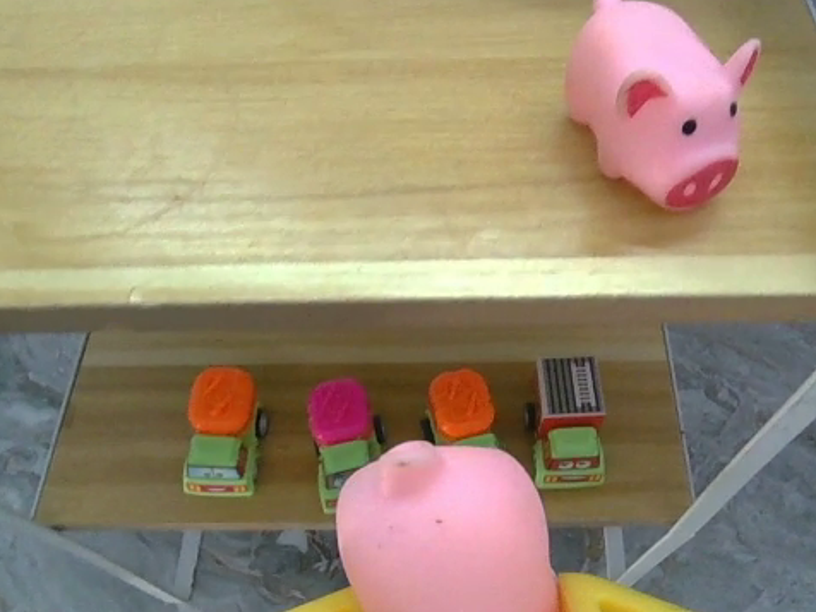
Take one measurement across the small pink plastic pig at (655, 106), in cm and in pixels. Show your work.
Physical span ≈ 3.5 cm
Opposite edges: (628, 181), (685, 24)
Span in the image = √((685 − 628)² + (181 − 24)²) = 167 px
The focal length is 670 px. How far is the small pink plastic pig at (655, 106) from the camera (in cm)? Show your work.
Distance = focal length × physical span / span in the image = 670 × 3.5 / 167 = 14.0 cm
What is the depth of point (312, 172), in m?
0.15
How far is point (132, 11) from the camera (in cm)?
18.5
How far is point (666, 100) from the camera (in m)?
0.13
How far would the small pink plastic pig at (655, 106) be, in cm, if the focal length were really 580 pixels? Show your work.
Distance = focal length × physical span / span in the image = 580 × 3.5 / 167 = 12.2 cm
